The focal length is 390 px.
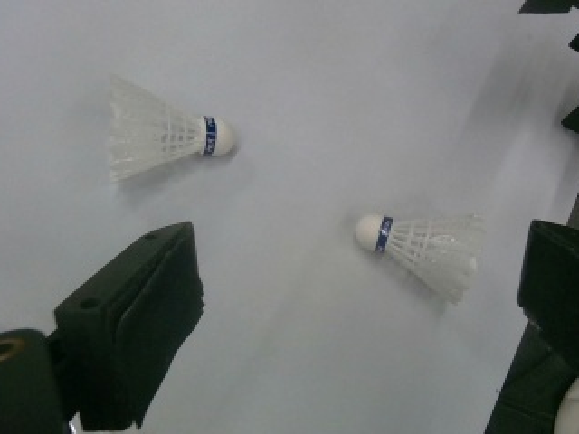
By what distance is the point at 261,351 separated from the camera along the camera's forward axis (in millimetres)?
250

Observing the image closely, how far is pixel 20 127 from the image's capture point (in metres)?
0.27

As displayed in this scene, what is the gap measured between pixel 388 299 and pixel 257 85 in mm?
188

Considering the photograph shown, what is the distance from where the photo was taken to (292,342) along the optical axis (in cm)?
25.4

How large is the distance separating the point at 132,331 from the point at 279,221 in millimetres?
212

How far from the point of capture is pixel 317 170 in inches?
11.55

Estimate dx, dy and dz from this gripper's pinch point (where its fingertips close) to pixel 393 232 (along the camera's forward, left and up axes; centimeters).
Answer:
(14.6, -5.1, -0.3)

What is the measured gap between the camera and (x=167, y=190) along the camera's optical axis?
271 millimetres

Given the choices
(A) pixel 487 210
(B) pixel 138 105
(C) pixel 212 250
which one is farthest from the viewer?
(A) pixel 487 210

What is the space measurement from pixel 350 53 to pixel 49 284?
0.914ft

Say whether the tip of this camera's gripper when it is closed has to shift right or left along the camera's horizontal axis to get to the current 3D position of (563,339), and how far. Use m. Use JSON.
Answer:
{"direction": "right", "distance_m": 0.037}

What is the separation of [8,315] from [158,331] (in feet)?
0.69

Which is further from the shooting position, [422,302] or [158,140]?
[422,302]

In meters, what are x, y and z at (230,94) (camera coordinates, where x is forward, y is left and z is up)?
(0.301, 0.044, 0.092)

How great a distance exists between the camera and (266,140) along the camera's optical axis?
0.29m

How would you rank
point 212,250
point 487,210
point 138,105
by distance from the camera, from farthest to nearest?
point 487,210, point 212,250, point 138,105

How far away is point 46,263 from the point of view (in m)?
0.25

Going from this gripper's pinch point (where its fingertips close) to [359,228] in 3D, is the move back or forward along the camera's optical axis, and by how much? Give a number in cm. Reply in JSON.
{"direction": "forward", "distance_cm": 15.6}

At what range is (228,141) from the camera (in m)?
0.27

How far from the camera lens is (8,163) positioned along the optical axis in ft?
0.85

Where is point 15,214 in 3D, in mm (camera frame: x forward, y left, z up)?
(251, 166, 2)

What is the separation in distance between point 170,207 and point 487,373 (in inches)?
9.81

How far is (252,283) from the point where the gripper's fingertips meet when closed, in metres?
0.16

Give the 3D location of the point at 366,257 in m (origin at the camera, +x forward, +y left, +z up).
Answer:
(0.279, -0.056, -0.029)

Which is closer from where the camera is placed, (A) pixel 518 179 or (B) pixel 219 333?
(B) pixel 219 333

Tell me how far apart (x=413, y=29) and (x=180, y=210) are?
265 mm

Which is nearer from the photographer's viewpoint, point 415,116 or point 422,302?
point 422,302
